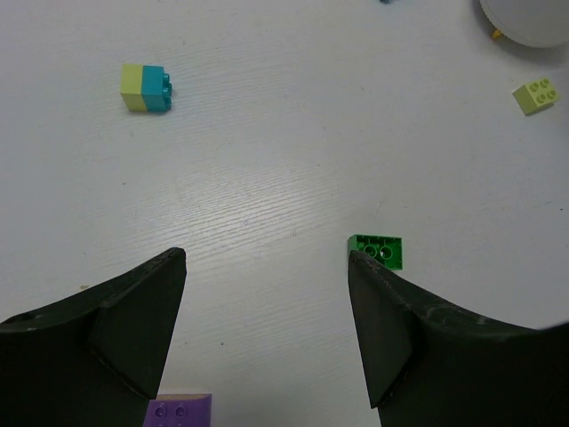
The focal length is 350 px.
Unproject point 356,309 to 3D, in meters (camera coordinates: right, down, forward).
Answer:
(0.030, 0.035, 0.133)

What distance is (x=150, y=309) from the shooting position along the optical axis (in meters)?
0.11

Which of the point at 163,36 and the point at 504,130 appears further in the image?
the point at 504,130

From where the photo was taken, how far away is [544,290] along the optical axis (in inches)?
14.64

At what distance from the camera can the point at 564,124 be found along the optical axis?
42.6cm

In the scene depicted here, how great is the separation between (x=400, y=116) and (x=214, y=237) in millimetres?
249

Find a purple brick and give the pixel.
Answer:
(177,414)

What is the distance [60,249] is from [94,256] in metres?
0.03

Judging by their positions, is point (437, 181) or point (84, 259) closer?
point (84, 259)

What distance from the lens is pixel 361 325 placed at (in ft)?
0.41

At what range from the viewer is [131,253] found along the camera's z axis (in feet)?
1.06

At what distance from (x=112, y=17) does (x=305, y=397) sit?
1.438 ft

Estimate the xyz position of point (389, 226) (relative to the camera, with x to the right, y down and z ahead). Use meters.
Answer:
(0.117, 0.010, 0.365)

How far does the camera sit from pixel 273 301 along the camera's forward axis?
1.088 ft

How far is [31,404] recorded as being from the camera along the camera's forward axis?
62 millimetres

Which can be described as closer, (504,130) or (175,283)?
(175,283)

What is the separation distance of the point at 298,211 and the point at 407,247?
0.12 metres

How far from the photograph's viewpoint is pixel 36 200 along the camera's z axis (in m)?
0.32

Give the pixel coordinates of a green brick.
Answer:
[378, 251]
